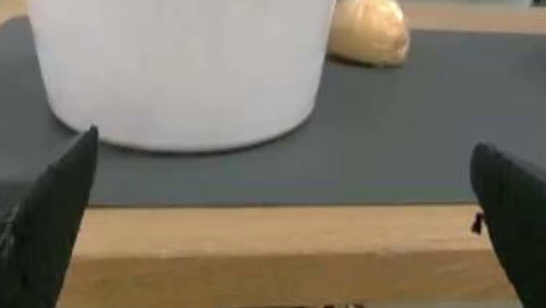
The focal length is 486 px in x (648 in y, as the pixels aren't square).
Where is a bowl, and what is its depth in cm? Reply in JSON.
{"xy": [176, 31], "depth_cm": 27.1}
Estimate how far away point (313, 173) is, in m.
0.299
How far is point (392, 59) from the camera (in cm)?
47.1
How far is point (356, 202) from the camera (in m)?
0.274
